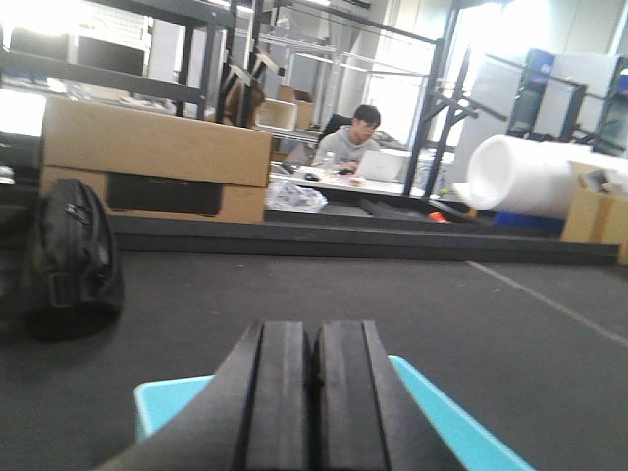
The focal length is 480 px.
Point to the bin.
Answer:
(168, 407)

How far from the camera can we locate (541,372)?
0.84 metres

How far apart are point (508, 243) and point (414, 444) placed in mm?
1570

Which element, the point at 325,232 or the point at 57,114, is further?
the point at 325,232

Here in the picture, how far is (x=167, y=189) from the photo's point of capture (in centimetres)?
111.5

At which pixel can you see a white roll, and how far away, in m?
[535,176], 1.835 m

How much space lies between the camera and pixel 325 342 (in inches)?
3.89

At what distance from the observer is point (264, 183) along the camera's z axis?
3.864 ft

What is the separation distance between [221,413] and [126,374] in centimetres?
61.9

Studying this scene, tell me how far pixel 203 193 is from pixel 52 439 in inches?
27.82

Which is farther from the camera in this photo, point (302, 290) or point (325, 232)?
point (325, 232)

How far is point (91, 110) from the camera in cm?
100.3

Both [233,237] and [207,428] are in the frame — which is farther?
[233,237]

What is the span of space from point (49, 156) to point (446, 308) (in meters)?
0.89

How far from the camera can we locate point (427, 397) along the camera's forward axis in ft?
1.87

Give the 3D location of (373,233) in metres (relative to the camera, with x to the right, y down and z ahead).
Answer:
(0.193, 0.052, 1.278)

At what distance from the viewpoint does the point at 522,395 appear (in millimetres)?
753

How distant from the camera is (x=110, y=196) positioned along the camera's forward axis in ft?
3.49

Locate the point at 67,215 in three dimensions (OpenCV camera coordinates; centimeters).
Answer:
(-33.0, 0.3, 69.4)
